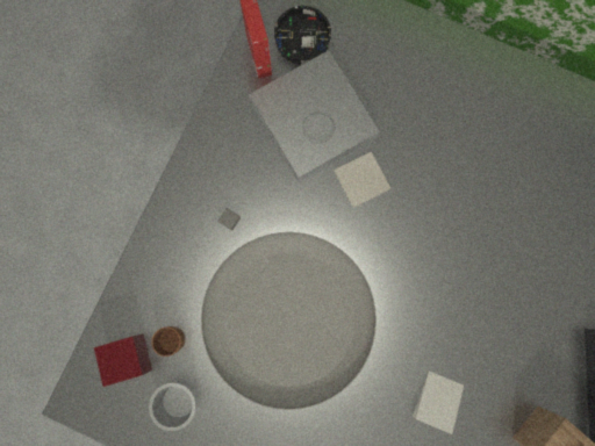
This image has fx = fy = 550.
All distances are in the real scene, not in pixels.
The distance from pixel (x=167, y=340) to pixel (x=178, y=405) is 0.080 m.
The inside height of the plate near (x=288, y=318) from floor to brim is 0.020 m.
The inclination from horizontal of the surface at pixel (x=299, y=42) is 0 deg.
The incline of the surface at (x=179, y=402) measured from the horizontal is 0 deg.
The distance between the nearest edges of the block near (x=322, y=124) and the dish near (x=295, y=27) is 0.005 m.
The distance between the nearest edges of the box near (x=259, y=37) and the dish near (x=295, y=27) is 0.016 m.
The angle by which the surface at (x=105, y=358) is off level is 0 deg.
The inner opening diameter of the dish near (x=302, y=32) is 0.069 m.
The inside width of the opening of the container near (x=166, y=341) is 0.032 m.
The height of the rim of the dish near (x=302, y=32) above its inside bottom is 0.013 m.
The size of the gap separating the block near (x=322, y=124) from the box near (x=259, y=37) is 0.019 m.
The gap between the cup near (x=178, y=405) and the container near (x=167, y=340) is 0.030 m.
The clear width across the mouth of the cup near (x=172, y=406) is 0.047 m.
